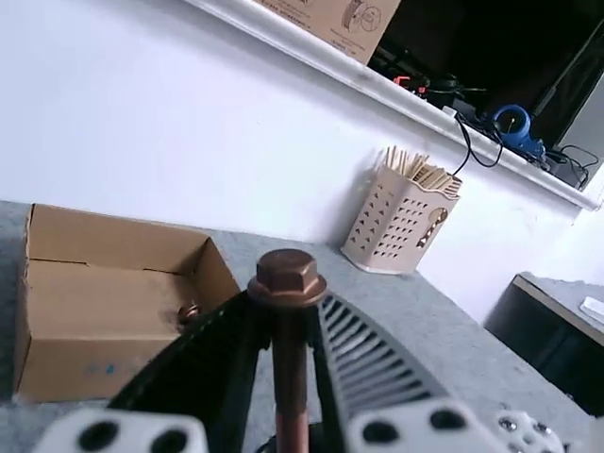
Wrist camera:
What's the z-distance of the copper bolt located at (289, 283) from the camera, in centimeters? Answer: I'd say 11.2 cm.
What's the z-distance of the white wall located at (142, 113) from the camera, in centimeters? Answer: I'd say 48.7 cm.
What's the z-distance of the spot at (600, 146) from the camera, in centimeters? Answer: I'd say 125.9 cm.
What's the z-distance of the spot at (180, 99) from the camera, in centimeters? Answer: I'd say 50.5 cm.
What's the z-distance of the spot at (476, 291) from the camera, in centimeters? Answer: I'd say 113.8 cm.
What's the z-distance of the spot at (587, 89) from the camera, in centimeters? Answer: I'd say 127.0 cm.
